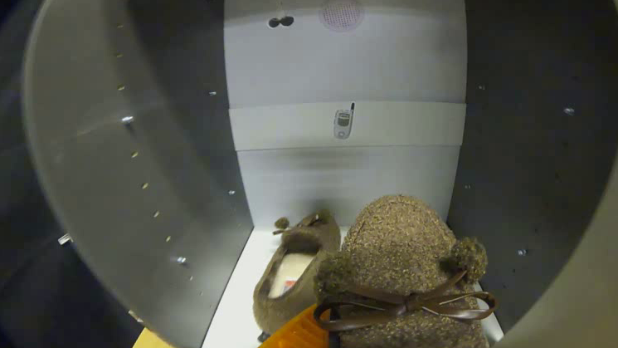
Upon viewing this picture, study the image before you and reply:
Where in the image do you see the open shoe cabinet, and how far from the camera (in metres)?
(343, 68), 0.345 metres

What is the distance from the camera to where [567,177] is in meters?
0.134

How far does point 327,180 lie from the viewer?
425 mm

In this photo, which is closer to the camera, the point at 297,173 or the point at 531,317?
the point at 531,317

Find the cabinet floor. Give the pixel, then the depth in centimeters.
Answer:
(231, 325), 27.4 centimeters

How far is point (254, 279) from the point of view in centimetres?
35.3

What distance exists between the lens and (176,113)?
0.891 feet

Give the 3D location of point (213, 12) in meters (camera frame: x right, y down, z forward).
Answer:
(-0.145, -0.258, 0.302)

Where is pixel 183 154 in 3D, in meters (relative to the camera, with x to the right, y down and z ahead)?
(-0.145, -0.027, 0.289)

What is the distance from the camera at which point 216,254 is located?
341mm

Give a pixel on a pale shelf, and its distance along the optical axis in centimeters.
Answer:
(392, 124), 36.8 centimeters

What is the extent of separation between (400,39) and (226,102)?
0.874 feet

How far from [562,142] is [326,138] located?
0.304 m

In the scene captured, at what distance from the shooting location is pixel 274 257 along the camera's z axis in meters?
0.330

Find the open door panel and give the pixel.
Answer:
(77, 126)

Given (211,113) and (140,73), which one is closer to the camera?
(140,73)

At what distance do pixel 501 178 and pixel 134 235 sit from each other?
374 mm

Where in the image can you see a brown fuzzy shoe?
(405, 267)

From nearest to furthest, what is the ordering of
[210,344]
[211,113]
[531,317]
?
1. [531,317]
2. [210,344]
3. [211,113]

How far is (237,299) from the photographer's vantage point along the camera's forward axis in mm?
317

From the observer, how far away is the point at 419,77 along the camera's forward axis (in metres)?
0.331

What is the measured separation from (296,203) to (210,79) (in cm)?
26.2
